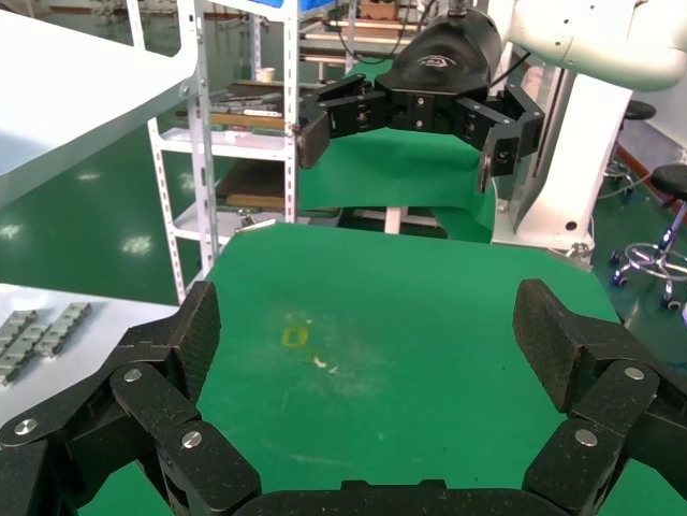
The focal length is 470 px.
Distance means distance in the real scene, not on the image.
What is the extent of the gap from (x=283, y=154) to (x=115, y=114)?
116.6cm

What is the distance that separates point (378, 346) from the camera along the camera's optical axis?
60.2cm

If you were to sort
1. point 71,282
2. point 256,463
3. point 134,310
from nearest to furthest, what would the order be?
point 256,463 → point 134,310 → point 71,282

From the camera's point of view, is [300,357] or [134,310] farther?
[134,310]

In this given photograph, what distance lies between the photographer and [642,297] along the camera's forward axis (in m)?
2.50

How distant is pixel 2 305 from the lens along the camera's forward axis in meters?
0.80

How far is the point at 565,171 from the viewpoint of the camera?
2.17m

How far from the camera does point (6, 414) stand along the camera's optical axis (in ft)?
2.02

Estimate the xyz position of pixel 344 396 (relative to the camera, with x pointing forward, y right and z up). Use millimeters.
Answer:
(528, 0, -157)

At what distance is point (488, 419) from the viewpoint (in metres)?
0.52

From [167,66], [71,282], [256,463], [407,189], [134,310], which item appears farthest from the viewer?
[71,282]

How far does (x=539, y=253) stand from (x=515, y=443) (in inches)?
17.27

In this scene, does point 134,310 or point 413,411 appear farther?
point 134,310

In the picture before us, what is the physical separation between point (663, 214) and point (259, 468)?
3883mm

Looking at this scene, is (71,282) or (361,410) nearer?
(361,410)

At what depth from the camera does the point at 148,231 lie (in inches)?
101.39

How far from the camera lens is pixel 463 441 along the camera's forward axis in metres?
0.49

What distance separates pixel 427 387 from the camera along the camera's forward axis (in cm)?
54.9

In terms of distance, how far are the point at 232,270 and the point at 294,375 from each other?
23.9 cm

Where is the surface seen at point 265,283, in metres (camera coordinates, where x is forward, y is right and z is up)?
(0.701, -0.117, -0.038)

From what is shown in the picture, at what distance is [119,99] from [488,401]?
53.1 cm

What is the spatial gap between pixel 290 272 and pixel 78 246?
83.60 inches

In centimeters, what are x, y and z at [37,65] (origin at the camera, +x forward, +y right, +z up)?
(59.6, -39.9, 25.1)
